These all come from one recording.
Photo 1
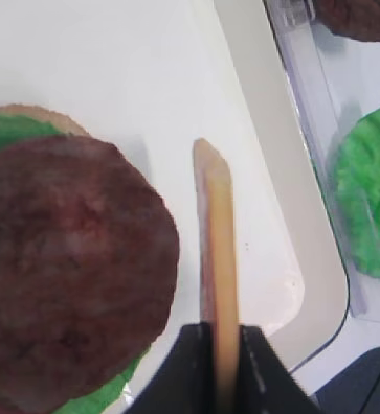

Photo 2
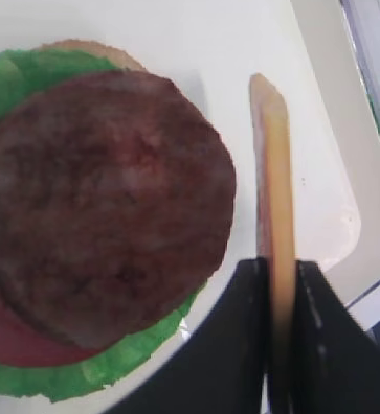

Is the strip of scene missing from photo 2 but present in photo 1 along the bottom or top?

Top

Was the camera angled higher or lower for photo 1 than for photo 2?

Higher

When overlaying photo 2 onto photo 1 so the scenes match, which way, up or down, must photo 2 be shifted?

Down

